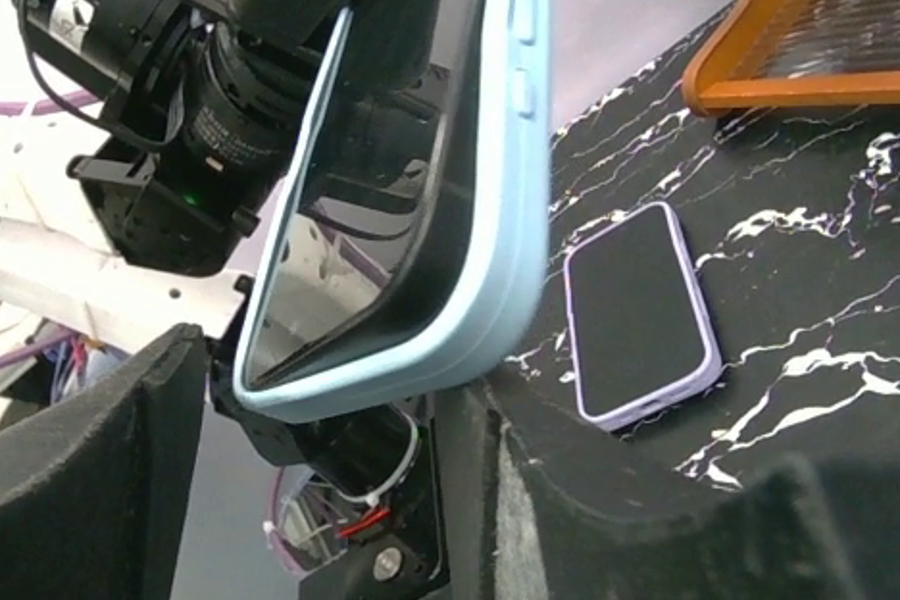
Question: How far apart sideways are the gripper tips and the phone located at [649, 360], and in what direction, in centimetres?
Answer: right 15.8cm

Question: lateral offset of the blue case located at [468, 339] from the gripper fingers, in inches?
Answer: right 0.8in

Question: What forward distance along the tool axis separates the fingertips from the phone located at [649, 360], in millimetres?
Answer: 143mm

